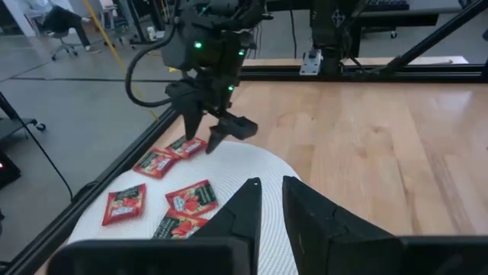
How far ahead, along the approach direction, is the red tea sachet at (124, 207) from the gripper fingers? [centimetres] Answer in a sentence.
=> Ignoring sideways offset, the red tea sachet at (124, 207) is ahead of the fingertips along the gripper's axis by 24.2 centimetres.
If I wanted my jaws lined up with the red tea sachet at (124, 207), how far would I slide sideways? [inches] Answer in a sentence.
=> I need to move sideways to line up with the red tea sachet at (124, 207), and the move is 8.2 inches to the left.
